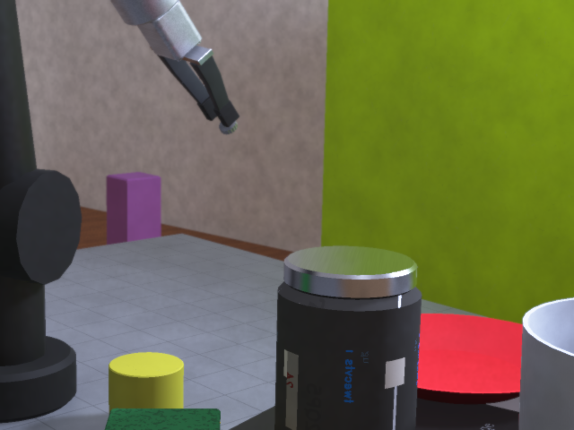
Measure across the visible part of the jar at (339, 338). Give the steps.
Physical size ≈ 8.7 cm
Edge pixels: (276, 337), (419, 340)
Apparent size = √((419 - 276)² + (340 - 337)²) = 143 px
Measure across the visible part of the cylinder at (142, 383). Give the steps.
Physical size ≈ 5.0 cm
Edge pixels: (108, 383), (183, 383)
Apparent size = 183 - 108 = 75 px
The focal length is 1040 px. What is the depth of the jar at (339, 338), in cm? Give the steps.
Depth = focal length · physical size / apparent size = 1040 · 8.7 / 143 = 63.3 cm
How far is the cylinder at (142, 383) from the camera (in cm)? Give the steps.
Depth = focal length · physical size / apparent size = 1040 · 5.0 / 75 = 69.3 cm
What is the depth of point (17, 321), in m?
0.734
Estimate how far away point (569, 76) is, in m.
1.219
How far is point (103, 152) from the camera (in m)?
5.035
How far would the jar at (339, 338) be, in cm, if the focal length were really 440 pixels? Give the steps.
Depth = focal length · physical size / apparent size = 440 · 8.7 / 143 = 26.8 cm
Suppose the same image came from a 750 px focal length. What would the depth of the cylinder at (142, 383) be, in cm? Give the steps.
Depth = focal length · physical size / apparent size = 750 · 5.0 / 75 = 50.0 cm
